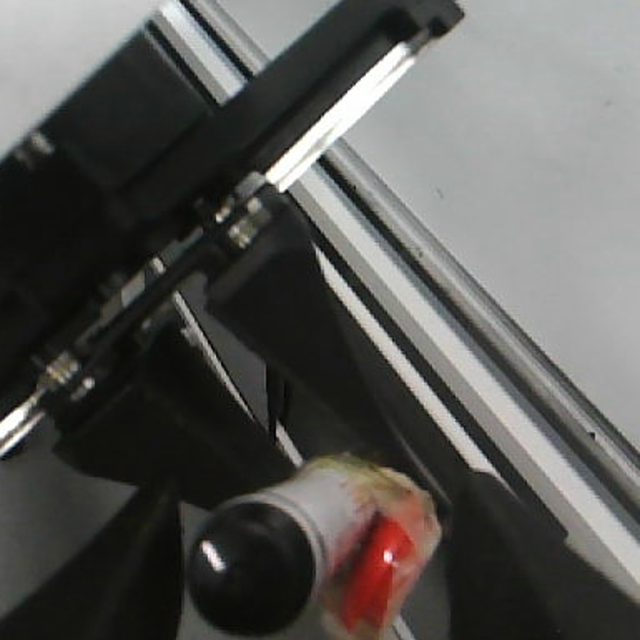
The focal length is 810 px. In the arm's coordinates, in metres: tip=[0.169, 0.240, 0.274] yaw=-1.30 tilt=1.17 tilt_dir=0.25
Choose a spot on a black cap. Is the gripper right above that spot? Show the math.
Black cap: at (251, 567)
Where the gripper would land: (327, 607)
Error right in the picture ≈ -0.011 m
Error up in the picture ≈ -0.016 m (measured in the arm's xy plane; from this camera angle, the point appears above the landing spot)
Picture right, in the arm's axes = (cos(yaw), sin(yaw)) = (cos(-1.30), sin(-1.30)) = (0.267, -0.964)
Picture up, in the arm's axes = (-sin(yaw), cos(yaw)) = (0.964, 0.267)
Move = error right × picture right + error up × picture up = -0.011 × (0.267, -0.964) + (-0.016) × (0.964, 0.267) = (-0.018, 0.006) m
Target = tip + move = (0.169, 0.240) + (-0.018, 0.006) = (0.151, 0.246) m
Distance to move = √((-0.018)² + 0.006²) = 0.019 m
Lined up (within 0.02 m)? 0.019 < 0.02, so yes
